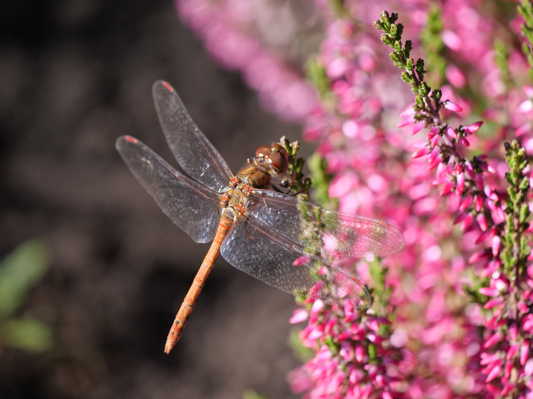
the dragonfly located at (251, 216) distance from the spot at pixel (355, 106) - 28 mm
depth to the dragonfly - 112 mm
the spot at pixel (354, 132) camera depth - 111 mm
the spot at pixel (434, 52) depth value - 112 mm
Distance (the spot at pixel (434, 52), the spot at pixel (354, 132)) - 21 mm
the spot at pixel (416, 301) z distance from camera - 124 mm
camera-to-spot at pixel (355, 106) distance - 111 mm
